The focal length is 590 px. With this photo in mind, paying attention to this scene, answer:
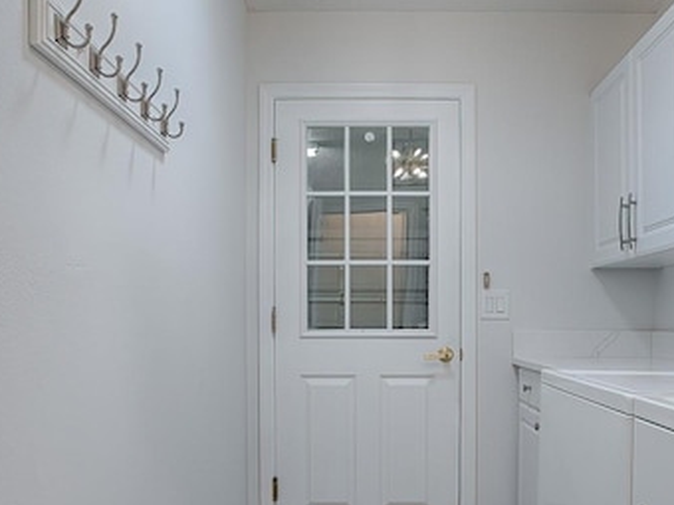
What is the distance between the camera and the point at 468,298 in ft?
8.49

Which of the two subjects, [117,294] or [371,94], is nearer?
[117,294]

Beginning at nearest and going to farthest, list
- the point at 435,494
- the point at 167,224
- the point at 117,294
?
the point at 117,294, the point at 167,224, the point at 435,494

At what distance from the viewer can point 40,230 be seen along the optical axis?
987mm

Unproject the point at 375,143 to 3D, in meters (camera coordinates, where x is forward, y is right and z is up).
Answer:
(2.74, 0.18, 0.48)

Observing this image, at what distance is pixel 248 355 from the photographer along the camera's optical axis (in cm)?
262

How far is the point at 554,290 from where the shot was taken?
8.45 feet

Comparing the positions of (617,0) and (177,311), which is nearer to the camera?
(177,311)

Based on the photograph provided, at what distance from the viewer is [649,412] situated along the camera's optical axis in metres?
1.00

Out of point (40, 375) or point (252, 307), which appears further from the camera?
point (252, 307)

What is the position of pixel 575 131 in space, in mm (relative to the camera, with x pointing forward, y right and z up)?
(2665, 1079, 532)

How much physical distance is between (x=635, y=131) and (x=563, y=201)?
1.76ft

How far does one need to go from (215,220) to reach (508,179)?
132 centimetres

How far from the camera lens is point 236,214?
2.51m

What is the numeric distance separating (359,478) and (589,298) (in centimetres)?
131

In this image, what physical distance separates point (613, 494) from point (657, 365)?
1.17 meters

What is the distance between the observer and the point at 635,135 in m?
2.15

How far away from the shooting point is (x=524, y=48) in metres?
2.73

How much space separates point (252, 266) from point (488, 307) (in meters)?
1.07

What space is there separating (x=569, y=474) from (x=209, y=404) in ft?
3.77

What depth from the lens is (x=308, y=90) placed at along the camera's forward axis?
276 cm

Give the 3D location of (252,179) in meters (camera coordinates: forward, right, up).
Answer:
(2.73, -0.37, 0.31)

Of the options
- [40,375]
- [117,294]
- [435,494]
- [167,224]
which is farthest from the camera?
[435,494]
